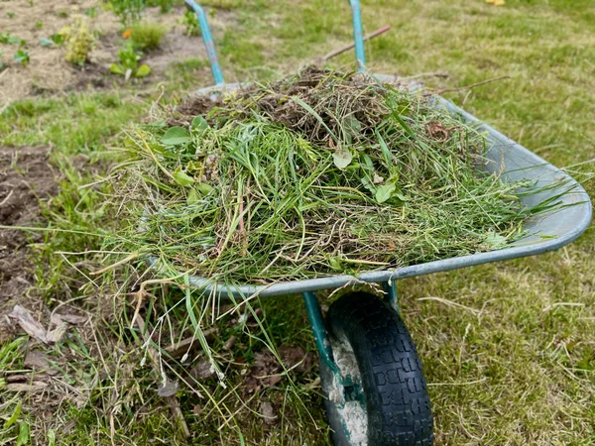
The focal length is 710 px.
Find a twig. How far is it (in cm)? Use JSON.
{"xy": [159, 374], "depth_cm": 122.5}
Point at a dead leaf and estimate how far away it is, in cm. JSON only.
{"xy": [29, 323], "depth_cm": 130.4}
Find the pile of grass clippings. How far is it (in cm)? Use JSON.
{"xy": [310, 181], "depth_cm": 106.3}
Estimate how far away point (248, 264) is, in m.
1.007
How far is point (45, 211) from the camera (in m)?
1.501
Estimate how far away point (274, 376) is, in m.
1.258
